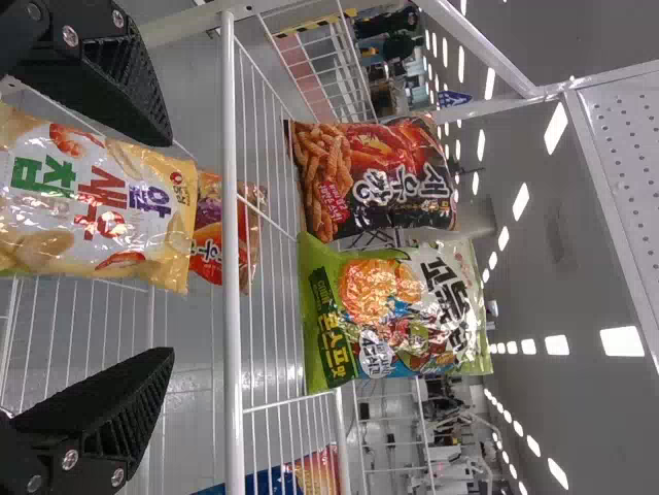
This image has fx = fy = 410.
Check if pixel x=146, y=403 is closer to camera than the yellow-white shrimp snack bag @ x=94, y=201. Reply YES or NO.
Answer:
YES
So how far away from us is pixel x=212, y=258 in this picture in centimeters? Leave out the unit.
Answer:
55
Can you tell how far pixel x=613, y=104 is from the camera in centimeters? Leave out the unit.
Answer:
50
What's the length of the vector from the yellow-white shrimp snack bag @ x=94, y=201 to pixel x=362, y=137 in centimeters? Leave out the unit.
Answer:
31
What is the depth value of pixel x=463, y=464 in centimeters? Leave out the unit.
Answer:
629
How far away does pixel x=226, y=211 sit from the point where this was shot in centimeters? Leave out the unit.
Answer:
31
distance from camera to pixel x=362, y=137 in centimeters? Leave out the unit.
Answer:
49
